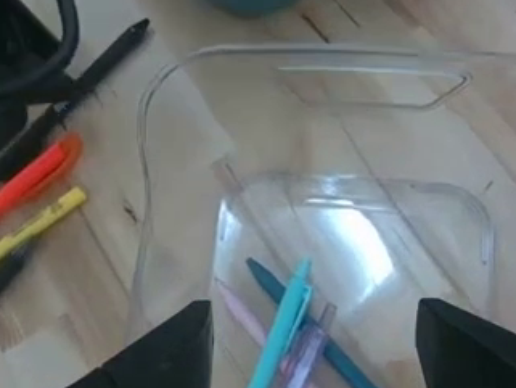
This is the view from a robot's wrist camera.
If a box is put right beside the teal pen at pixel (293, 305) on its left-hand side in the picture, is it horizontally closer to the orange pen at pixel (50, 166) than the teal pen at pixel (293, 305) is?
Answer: Yes
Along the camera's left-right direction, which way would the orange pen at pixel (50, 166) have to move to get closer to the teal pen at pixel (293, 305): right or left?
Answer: Right
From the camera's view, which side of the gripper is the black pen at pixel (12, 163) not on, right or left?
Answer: Right
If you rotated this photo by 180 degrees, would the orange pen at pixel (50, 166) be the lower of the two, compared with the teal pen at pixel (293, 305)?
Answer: Yes
